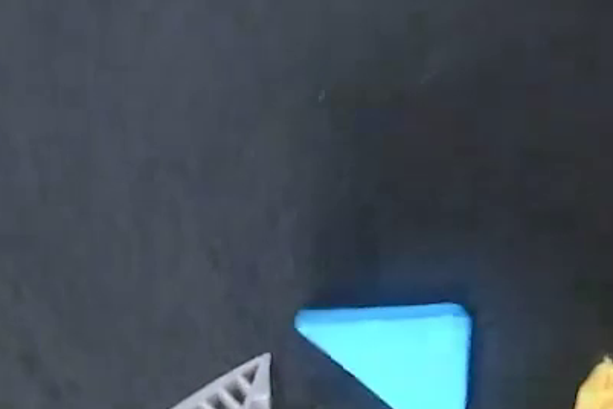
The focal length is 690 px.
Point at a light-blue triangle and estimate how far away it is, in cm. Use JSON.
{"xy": [400, 370], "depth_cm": 13.3}
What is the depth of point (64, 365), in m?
0.14
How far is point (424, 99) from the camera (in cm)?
12.1
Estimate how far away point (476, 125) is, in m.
0.12
